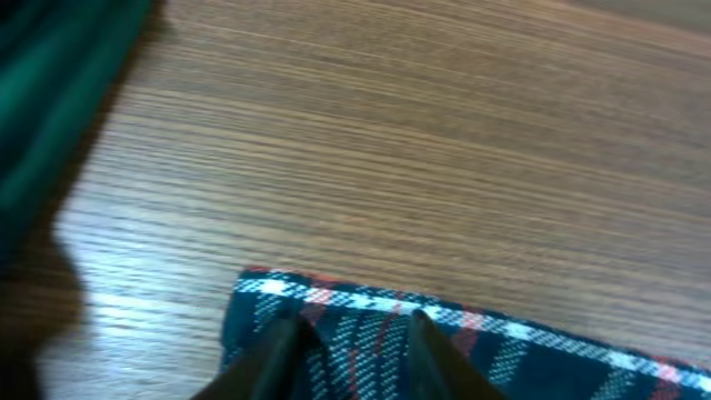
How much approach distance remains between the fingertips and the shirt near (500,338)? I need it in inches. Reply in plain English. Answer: Along the tool axis, the shirt near (500,338) sits beyond the tool tip by 0.3 in.
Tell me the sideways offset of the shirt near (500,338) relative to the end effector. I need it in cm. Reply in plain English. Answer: The sideways correction needed to align the end effector with the shirt near (500,338) is 4.3 cm to the right.
